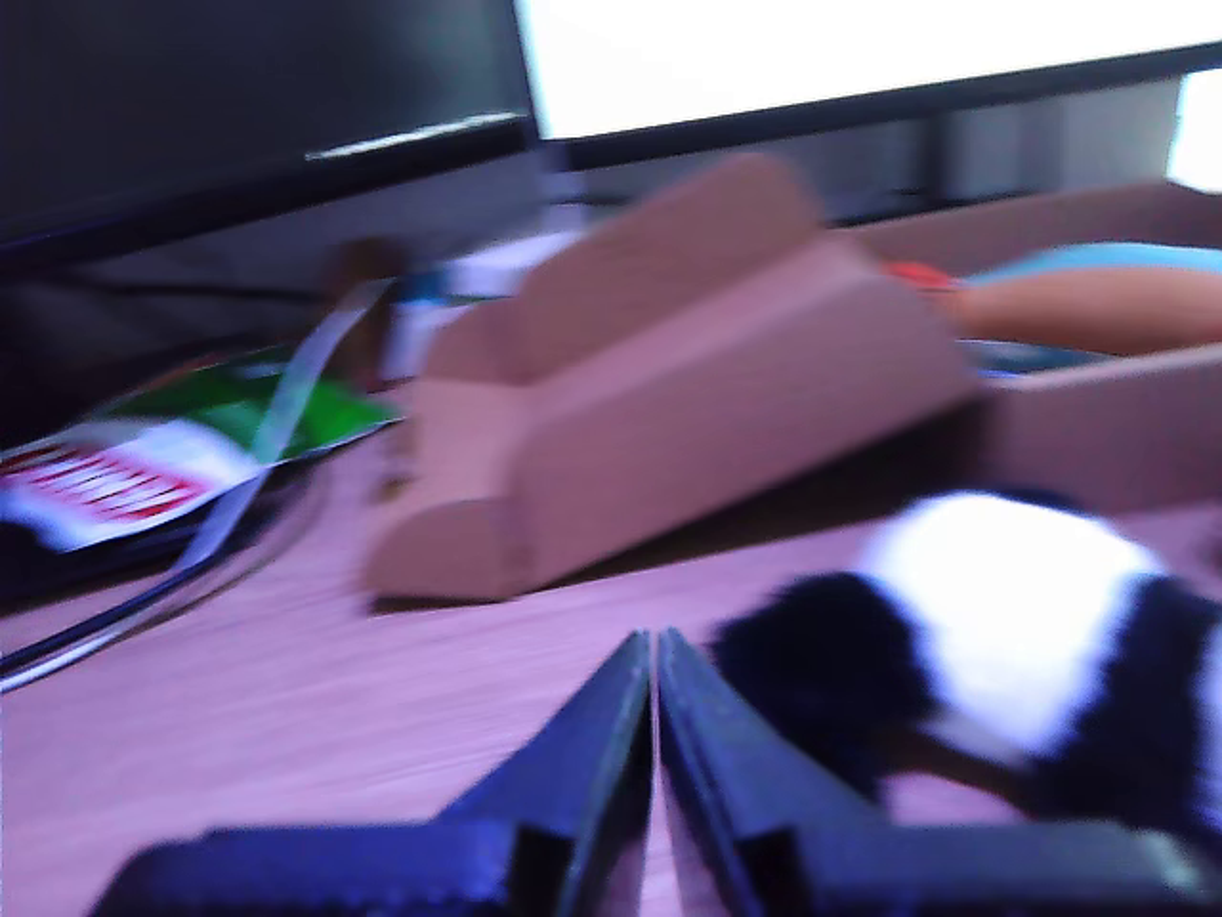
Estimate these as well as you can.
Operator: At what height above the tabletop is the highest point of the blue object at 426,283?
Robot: 2.1 inches
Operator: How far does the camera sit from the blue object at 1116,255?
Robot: 15.6 inches
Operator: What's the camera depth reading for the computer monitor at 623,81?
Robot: 19.6 inches
